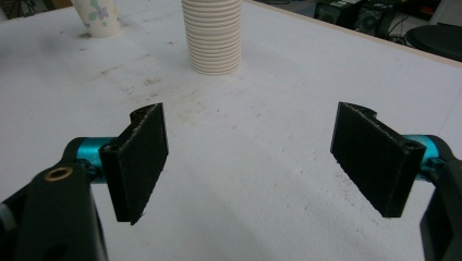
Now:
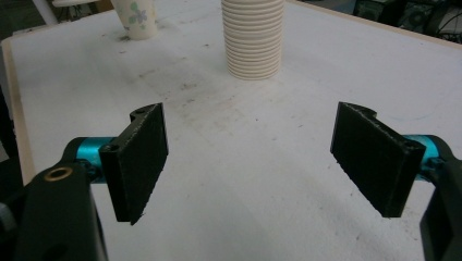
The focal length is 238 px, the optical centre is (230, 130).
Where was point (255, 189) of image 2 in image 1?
[216, 173]
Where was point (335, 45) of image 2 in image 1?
[291, 42]
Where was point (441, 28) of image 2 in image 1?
[390, 32]
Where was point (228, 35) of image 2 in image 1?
[189, 32]
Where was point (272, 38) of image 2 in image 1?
[231, 35]
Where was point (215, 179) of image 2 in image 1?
[178, 166]
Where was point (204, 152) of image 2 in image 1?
hidden
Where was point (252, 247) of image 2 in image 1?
[212, 223]
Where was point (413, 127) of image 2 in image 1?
hidden
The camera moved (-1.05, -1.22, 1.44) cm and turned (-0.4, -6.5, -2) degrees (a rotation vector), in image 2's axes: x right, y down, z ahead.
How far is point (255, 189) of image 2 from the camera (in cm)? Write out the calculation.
In image 1: (216, 173)
Lens distortion: small
Without the rotation = (216, 173) rotated by (0.4, 6.5, 2) degrees = (242, 171)
Shift in y = 171 - 189 = -18 px
Pixels from centre = 171 - 130 = 41 px
Depth = (focal length * move down - pixels from centre * move ahead) / shift = (238 * (-1.22) - 41 * 1.44) / (-18) = (-290.36 - 59.04) / (-18) = -349.4 / (-18) = 19.4 cm
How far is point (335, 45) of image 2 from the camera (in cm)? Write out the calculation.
In image 1: (291, 42)
Lens distortion: small
Without the rotation = (291, 42) rotated by (0.4, 6.5, 2) degrees = (324, 40)
Shift in x = 324 - 335 = -11 px
Pixels from centre = 324 - 230 = 94 px
Depth = (focal length * move right - pixels from centre * move ahead) / shift = (238 * (-1.05) - 94 * 1.44) / (-11) = (-249.9 - 135.36) / (-11) = -385.26 / (-11) = 35.0 cm
